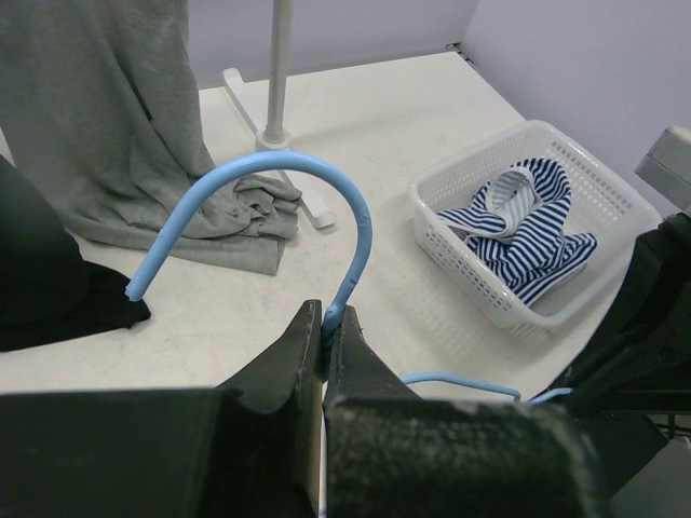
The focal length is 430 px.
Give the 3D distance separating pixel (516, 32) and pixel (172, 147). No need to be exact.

795 mm.

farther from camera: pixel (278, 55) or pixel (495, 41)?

Pixel (495, 41).

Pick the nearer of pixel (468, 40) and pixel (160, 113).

Pixel (160, 113).

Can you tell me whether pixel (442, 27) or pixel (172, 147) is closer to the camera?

Pixel (172, 147).

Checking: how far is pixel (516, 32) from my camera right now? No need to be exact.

915 mm.

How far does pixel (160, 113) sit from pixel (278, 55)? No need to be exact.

179 mm.

